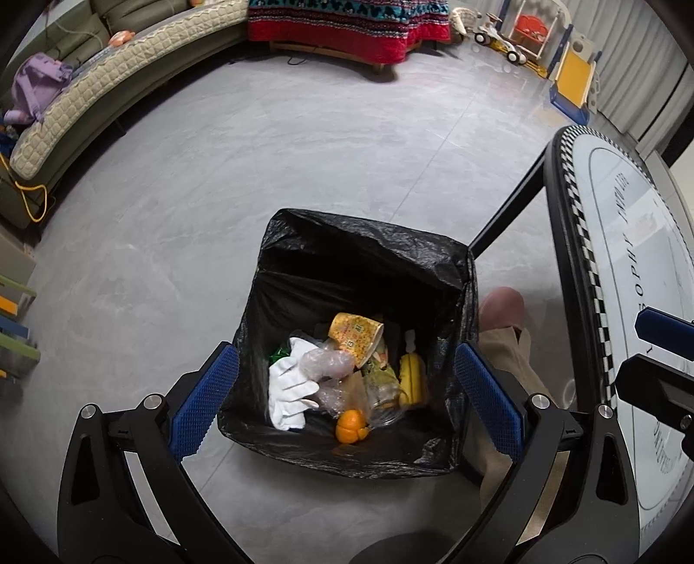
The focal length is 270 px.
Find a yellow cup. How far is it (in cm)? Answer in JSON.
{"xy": [356, 336], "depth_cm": 46.5}
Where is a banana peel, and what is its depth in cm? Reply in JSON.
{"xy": [412, 377], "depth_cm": 44.8}
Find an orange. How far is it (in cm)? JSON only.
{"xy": [349, 427], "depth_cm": 39.9}
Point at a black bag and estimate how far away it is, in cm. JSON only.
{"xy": [369, 247], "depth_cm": 38.8}
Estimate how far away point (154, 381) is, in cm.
46.3
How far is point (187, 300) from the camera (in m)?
0.55
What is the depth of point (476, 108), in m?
0.99
